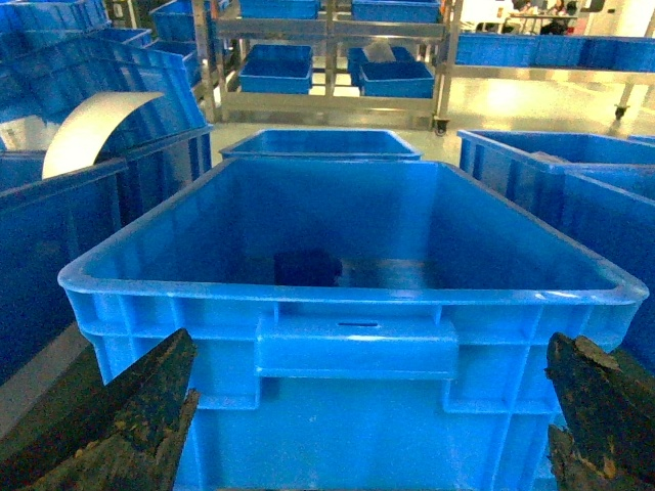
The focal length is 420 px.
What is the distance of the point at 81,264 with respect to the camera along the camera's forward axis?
225 millimetres

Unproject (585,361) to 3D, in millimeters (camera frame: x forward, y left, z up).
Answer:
(86, -52, -22)

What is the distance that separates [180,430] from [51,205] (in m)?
0.434

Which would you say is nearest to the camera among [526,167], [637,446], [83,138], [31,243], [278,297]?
[637,446]

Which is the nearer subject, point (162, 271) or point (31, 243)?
point (162, 271)

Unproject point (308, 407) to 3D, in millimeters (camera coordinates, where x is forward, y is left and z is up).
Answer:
(238, 17, -88)

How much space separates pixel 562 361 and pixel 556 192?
1.847ft

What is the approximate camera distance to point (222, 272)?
0.509m

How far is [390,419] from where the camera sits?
0.243 m

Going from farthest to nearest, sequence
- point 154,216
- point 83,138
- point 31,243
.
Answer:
point 83,138 > point 31,243 > point 154,216

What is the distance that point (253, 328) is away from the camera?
21.4cm

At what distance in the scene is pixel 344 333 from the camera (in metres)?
0.203

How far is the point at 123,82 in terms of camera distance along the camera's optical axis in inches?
25.49

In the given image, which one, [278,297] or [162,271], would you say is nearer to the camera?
[278,297]

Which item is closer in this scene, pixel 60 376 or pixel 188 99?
pixel 60 376

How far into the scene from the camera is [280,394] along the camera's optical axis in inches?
9.22

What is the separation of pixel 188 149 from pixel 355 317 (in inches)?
30.32

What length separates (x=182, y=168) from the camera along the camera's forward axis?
32.64 inches

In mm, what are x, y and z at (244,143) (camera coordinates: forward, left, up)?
(779, 176, 212)

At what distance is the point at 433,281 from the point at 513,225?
229 mm

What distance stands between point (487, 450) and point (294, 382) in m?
0.130

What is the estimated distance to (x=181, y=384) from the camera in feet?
0.309

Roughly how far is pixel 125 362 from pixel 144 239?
98mm
